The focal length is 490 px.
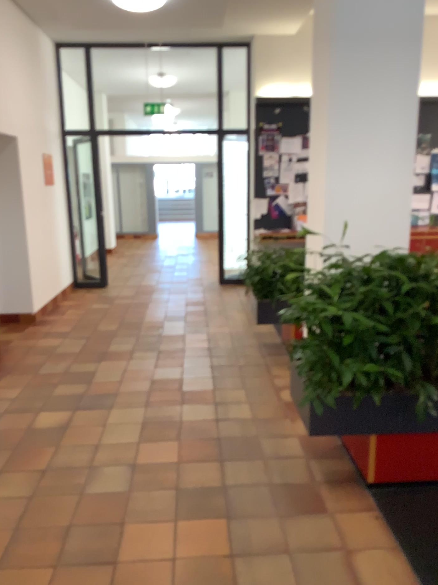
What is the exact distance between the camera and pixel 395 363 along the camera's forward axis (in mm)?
2475

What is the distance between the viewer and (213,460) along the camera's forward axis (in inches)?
114

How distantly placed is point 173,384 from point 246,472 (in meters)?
1.30

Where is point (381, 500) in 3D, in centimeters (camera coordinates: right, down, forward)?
(83, 106, 254)

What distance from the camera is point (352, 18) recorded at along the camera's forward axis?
3.05 m

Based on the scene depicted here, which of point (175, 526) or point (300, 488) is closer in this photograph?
point (175, 526)

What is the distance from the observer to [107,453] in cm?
299

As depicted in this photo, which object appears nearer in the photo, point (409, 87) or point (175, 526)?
point (175, 526)

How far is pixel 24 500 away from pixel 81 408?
1037 millimetres

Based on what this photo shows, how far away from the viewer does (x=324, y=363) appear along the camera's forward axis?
2.52 metres

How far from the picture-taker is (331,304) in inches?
100

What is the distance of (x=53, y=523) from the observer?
7.83ft

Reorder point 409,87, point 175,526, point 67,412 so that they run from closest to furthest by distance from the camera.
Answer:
point 175,526 → point 409,87 → point 67,412

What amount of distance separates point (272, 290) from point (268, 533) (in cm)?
247

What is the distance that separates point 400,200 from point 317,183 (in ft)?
1.88

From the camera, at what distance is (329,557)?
7.08ft

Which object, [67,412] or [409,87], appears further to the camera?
[67,412]

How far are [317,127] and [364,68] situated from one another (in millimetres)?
454

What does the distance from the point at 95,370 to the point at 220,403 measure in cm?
125

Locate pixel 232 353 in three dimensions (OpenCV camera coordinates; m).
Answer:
(0.12, 0.56, 4.54)

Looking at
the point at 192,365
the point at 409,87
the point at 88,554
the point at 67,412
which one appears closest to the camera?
the point at 88,554

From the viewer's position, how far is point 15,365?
14.2ft

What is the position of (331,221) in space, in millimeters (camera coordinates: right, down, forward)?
(757, -476, 3306)
